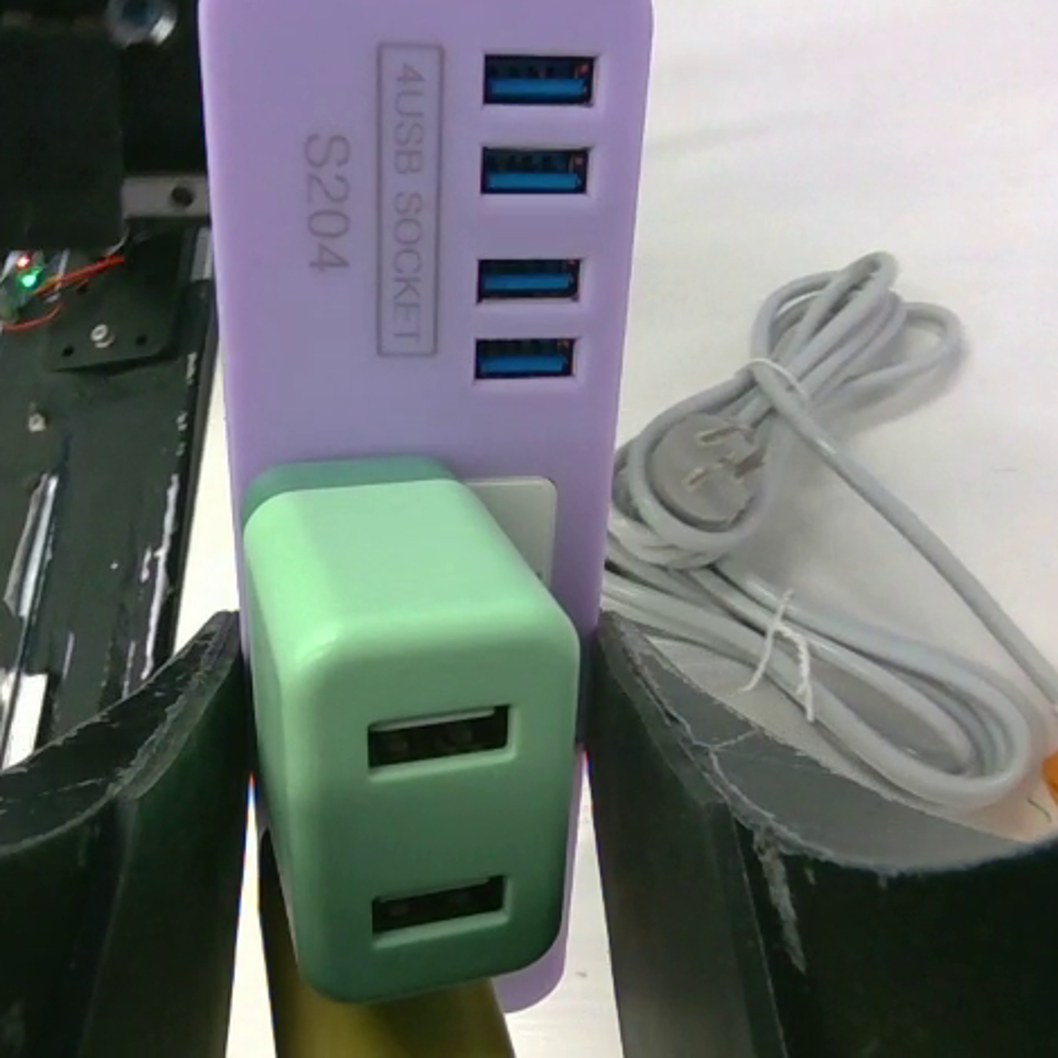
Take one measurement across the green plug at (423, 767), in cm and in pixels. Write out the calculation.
Real size ≈ 5.5 cm
Endpoints: (400, 461), (440, 987)
Apparent size = √((440 − 400)² + (987 − 461)²) = 528 px
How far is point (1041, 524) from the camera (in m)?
0.340
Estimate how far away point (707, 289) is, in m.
0.420
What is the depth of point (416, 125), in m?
0.102
